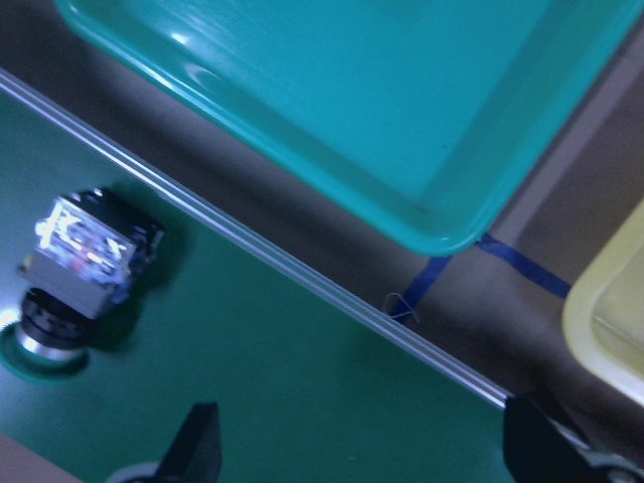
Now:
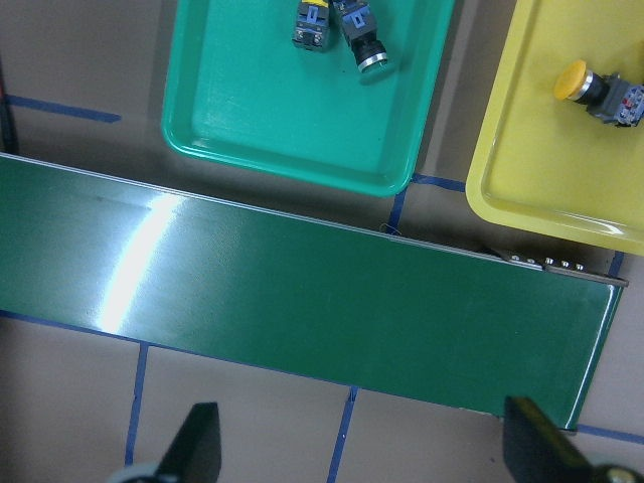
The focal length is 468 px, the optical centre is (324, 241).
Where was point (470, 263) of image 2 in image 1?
hidden
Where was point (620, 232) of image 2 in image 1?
out of view
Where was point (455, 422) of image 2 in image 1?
out of view
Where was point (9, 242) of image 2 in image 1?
out of view
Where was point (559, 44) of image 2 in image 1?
out of view
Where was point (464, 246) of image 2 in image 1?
[513, 378]
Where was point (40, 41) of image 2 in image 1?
out of view
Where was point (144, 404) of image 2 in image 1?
out of view
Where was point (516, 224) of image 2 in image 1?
[627, 388]
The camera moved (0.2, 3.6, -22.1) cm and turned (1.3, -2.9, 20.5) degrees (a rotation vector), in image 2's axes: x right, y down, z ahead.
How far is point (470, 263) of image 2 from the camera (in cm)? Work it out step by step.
In image 1: hidden, so can't triangulate
Estimated depth ≈ 42.4 cm
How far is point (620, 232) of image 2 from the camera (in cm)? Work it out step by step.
In image 1: out of view, so can't triangulate
Estimated depth ≈ 46.5 cm
